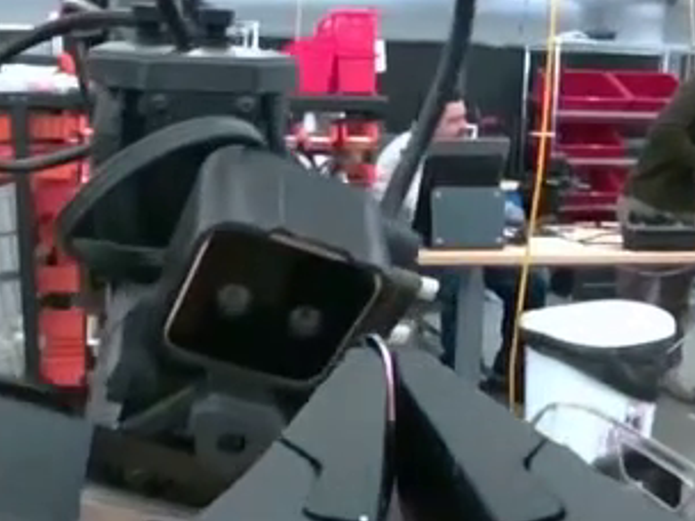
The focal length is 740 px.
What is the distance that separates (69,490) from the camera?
141mm

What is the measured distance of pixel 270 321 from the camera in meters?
0.18

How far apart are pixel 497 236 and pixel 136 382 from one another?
2.10m

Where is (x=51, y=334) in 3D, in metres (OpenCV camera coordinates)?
(-0.993, 0.248, 2.426)

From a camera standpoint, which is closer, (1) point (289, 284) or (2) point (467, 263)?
(1) point (289, 284)

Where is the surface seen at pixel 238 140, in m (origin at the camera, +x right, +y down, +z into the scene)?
(-0.032, -0.035, 0.215)

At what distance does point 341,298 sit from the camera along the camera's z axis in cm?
17.5

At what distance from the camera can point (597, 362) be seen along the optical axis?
1979 millimetres

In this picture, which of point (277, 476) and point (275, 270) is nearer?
point (277, 476)

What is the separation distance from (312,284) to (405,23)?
5.14 meters

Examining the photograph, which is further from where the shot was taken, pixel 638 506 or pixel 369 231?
pixel 369 231

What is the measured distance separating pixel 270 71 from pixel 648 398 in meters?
2.11

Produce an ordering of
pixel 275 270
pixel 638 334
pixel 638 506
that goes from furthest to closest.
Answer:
pixel 638 334, pixel 275 270, pixel 638 506

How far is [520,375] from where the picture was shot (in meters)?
2.47

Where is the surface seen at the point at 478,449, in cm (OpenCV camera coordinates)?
(1.3, 1.8, 7.3)

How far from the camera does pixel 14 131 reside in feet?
7.56

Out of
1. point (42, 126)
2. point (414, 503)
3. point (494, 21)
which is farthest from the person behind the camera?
point (494, 21)

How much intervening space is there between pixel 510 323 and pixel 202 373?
8.092ft

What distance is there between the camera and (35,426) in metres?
0.14

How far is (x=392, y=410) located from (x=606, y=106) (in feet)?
15.22

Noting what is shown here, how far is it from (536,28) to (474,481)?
5.36m

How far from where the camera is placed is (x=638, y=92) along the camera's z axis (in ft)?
14.56

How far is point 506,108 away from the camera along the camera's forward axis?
4.37 m
